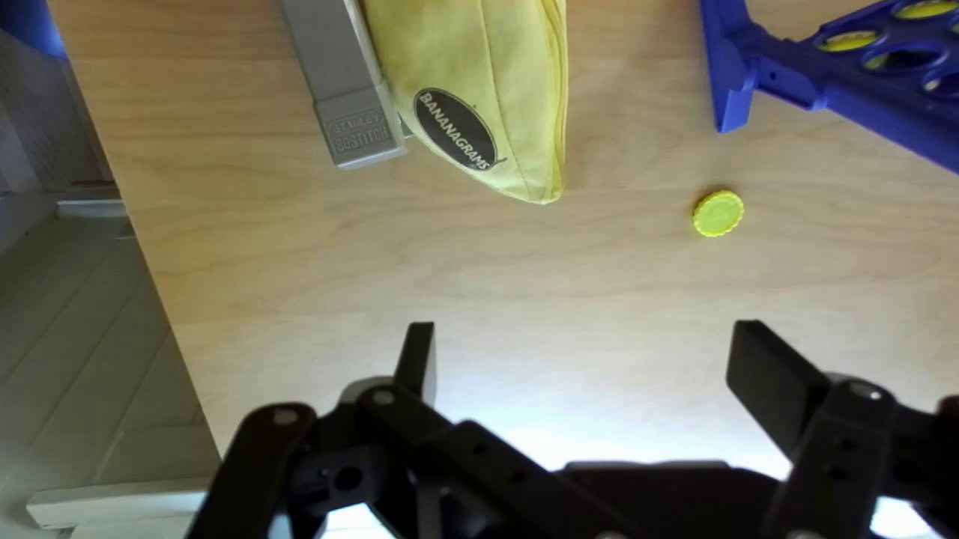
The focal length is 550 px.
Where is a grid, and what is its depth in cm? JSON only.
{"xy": [847, 85], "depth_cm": 21.5}
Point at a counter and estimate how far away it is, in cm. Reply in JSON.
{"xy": [562, 278], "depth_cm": 37.4}
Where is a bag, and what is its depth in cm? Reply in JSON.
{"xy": [479, 75], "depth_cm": 24.5}
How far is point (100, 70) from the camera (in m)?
0.265
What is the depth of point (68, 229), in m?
0.976
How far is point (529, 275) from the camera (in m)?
0.370
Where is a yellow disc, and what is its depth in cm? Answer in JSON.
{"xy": [718, 213], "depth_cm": 35.6}
